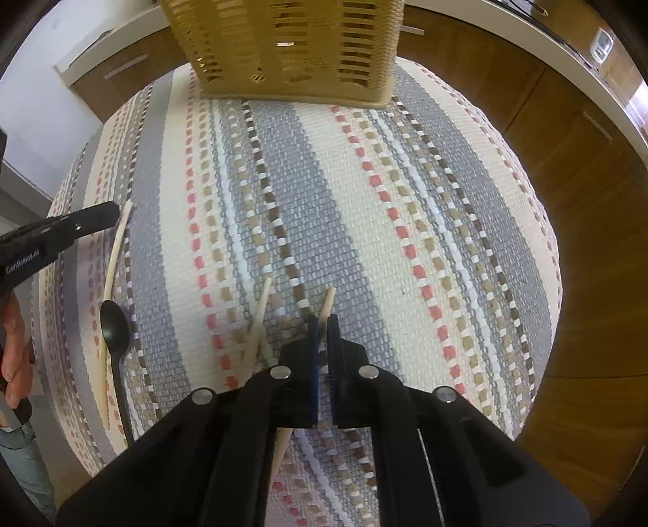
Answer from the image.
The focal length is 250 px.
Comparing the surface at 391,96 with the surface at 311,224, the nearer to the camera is the surface at 311,224.
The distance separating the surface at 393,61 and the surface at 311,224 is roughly 13.8 centimetres.
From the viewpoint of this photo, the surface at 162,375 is 13.0 centimetres away.
